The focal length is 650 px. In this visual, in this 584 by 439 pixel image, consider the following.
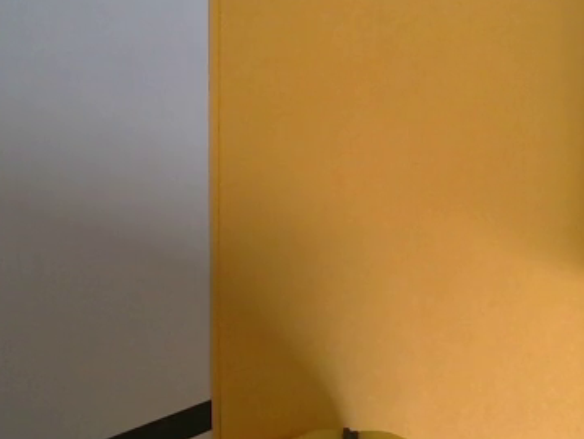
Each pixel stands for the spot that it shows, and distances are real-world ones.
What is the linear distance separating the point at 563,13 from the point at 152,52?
78mm

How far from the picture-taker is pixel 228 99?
83 millimetres

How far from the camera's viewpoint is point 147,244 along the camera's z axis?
0.079m

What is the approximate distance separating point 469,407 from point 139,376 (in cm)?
5.8

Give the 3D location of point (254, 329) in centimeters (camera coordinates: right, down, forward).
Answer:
(-0.5, 1.5, 8.7)

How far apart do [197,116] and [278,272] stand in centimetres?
2.3

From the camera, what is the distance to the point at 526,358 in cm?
11.5

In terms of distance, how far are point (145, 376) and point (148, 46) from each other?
40mm

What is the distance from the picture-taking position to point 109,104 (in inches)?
3.00

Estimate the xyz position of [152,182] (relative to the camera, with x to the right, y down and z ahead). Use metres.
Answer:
(-0.017, -0.004, 0.079)

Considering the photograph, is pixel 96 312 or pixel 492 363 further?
pixel 492 363

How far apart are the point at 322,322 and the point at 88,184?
0.123ft

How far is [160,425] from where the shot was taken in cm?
8.1

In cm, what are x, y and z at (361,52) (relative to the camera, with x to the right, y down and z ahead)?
(1.0, -2.4, 9.3)

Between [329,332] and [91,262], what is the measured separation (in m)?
0.035

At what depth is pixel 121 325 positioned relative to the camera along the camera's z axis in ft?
0.257

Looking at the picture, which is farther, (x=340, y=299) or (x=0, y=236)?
(x=340, y=299)

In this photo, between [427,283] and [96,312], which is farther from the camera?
[427,283]

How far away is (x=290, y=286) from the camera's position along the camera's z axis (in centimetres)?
8.9

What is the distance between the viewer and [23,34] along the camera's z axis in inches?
2.81

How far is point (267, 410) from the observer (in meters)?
0.089
